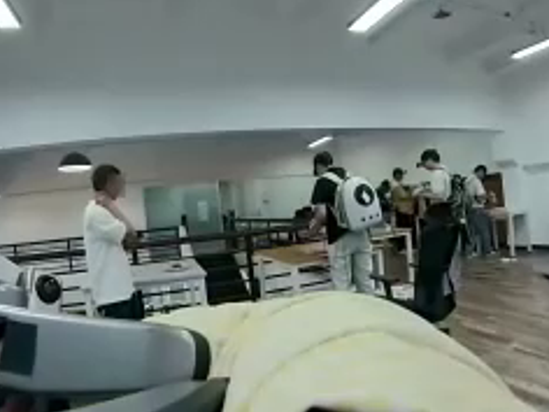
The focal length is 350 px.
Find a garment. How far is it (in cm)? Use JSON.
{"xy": [110, 285], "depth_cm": 207.1}
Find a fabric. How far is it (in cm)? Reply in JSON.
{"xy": [350, 254], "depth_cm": 272.4}
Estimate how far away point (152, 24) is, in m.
3.68
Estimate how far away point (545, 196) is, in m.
4.55
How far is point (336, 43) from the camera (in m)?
4.23
